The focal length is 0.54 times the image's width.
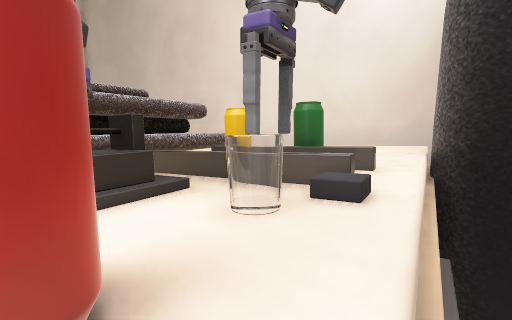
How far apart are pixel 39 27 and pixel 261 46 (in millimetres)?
312

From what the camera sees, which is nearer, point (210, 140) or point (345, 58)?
point (210, 140)

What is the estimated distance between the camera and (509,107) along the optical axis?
0.527m

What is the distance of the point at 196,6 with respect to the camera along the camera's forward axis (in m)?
1.749

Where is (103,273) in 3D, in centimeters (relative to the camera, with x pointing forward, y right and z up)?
(13.3, -7.2, -5.4)

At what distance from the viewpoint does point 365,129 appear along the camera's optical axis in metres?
1.299

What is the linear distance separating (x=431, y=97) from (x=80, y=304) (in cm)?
135.2

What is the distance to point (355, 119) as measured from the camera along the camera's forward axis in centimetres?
131.8

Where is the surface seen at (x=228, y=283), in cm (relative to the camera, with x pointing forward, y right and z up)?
(12.1, -1.2, -5.3)

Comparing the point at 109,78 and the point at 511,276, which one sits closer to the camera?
the point at 511,276

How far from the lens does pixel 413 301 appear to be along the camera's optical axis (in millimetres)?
116

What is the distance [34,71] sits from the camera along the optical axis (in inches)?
2.78

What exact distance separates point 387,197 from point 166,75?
1934 millimetres

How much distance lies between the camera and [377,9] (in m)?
1.227

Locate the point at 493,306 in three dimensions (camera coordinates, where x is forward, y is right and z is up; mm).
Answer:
(562, 474, -292)

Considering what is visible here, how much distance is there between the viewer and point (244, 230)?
0.187m

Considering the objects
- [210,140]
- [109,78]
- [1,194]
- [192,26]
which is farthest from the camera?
[109,78]

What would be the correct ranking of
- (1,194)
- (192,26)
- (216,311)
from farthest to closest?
(192,26) > (216,311) > (1,194)

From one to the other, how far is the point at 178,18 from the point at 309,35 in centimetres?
93.9

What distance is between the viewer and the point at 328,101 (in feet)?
4.515

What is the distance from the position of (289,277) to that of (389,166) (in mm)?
429

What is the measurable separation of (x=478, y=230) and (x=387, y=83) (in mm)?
822

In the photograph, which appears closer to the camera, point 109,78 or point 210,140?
point 210,140
